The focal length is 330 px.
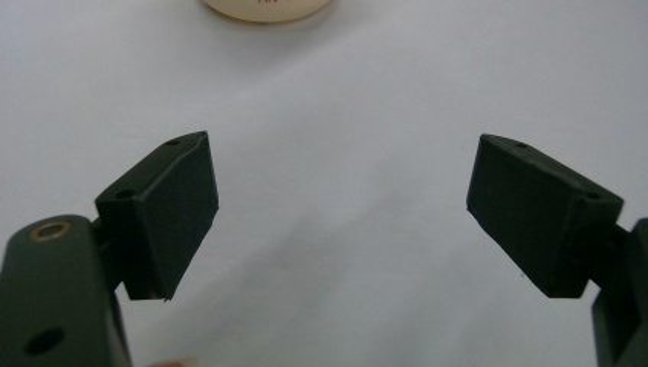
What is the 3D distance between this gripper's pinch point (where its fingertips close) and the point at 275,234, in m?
0.046

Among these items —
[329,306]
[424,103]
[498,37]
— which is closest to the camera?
[329,306]

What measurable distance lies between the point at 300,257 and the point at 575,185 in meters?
0.093

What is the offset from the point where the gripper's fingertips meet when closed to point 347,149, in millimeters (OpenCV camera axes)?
(7, -12, 54)

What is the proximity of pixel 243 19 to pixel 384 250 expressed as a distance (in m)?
0.161

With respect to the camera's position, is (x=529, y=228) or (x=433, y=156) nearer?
(x=529, y=228)

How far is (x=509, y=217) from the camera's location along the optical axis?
87 mm

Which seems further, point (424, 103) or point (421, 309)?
point (424, 103)

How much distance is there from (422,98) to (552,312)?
11.7 cm

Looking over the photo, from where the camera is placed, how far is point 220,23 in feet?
0.683

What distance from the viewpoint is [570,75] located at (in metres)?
0.199

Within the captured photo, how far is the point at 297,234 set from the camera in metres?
0.137

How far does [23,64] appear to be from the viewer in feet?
0.591

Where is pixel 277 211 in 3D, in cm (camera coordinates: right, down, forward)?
(-2.0, 1.2, 14.2)

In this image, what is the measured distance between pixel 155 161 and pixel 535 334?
14.0 cm

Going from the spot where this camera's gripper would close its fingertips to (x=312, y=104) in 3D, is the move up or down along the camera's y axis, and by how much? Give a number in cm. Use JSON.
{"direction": "up", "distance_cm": 3.7}

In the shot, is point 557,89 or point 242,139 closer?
point 242,139

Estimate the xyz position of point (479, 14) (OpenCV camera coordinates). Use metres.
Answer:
(0.107, -0.116, 0.226)

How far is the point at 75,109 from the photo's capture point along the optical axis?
16.6 cm

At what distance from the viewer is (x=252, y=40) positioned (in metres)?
0.201

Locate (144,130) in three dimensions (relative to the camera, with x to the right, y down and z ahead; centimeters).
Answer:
(-8.8, -2.6, 16.1)

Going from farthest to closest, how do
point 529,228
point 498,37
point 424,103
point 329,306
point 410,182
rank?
point 498,37, point 424,103, point 410,182, point 329,306, point 529,228

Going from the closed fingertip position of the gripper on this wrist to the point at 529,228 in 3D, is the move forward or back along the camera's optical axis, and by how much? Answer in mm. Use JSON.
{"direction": "back", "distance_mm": 27}

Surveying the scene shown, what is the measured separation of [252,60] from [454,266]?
15.2cm

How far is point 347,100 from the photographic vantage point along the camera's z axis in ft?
0.586

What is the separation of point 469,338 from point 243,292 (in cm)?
8.4

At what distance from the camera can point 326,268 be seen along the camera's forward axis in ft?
0.428
